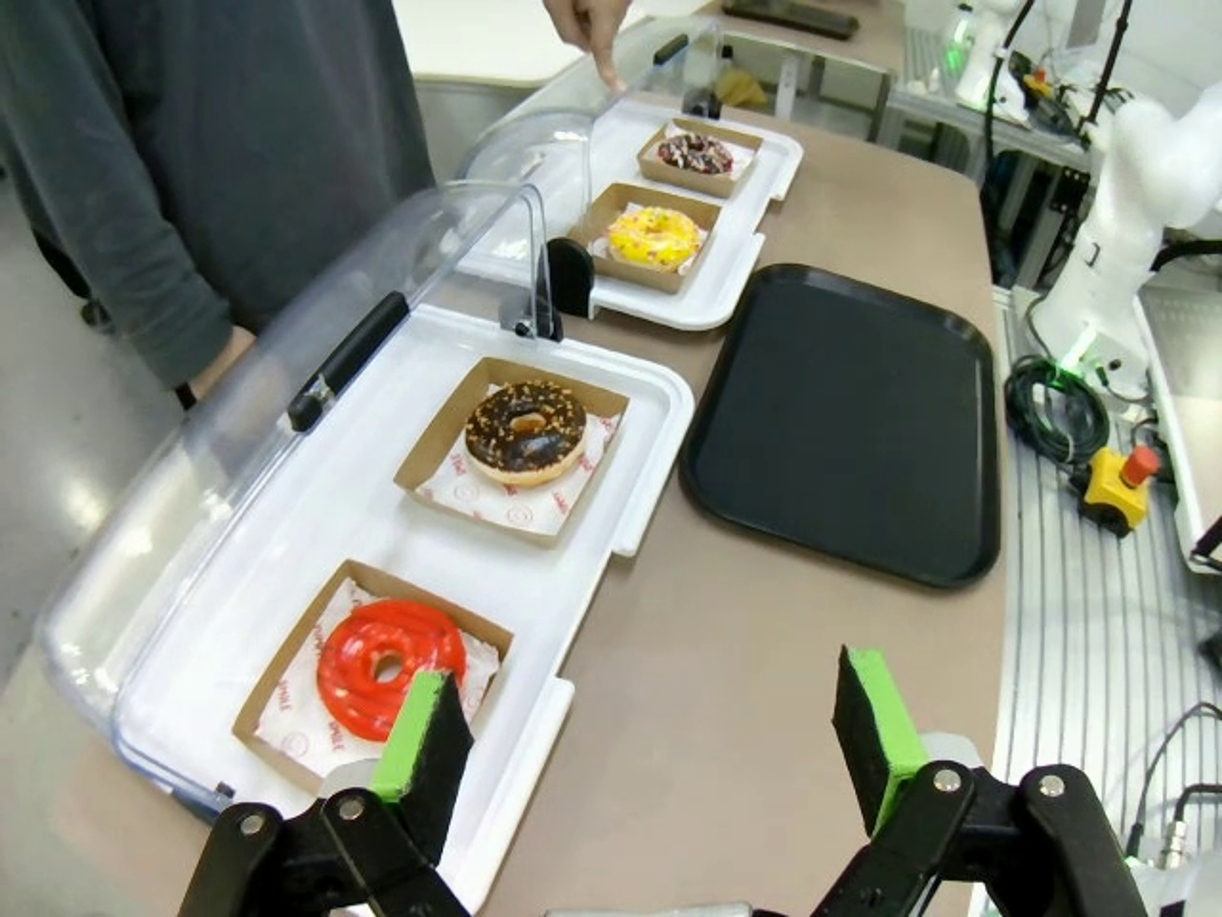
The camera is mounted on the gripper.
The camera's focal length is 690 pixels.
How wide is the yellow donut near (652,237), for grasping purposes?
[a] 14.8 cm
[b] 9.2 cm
[b] 9.2 cm

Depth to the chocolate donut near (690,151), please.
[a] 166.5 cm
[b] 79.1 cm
[b] 79.1 cm

